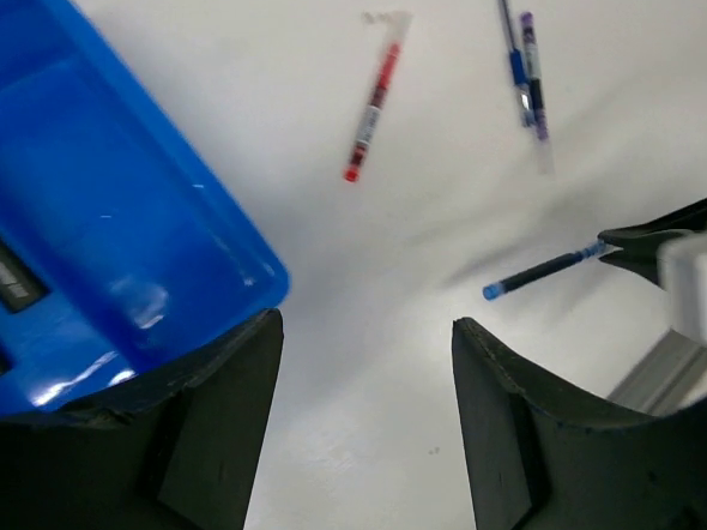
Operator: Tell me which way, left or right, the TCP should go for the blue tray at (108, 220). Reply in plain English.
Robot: Left, as far as I can tell.
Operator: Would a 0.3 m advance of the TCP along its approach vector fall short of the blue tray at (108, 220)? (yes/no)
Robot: No
